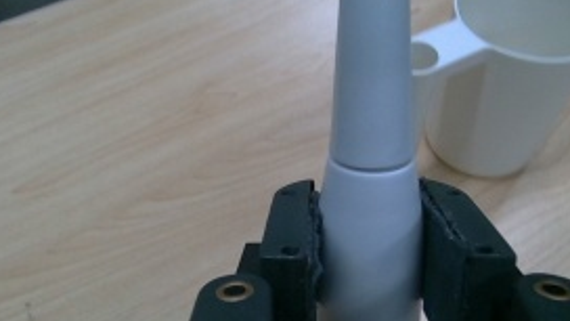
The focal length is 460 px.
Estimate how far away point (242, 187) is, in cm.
27.9
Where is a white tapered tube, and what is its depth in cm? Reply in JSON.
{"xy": [369, 204], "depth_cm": 8.7}
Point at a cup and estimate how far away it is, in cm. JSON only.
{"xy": [501, 61], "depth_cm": 20.7}
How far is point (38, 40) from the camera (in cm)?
36.1
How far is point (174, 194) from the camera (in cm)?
27.7
